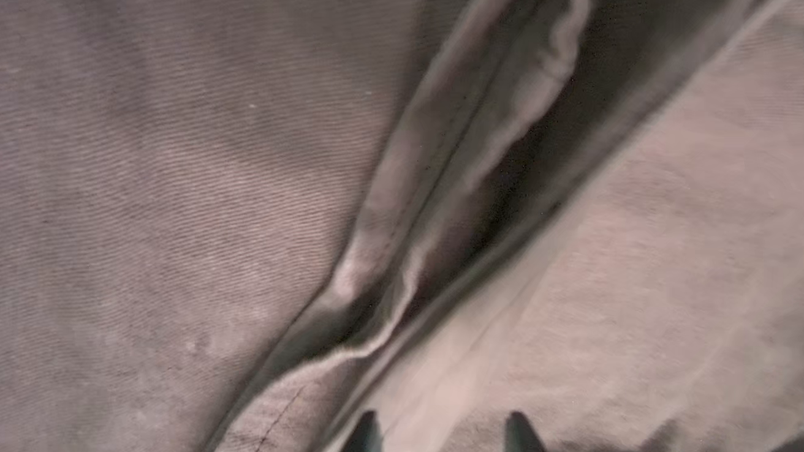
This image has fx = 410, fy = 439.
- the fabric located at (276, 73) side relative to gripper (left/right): left
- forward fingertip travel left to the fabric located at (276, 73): 0.060 metres
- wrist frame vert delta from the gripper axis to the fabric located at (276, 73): up by 0.064 metres
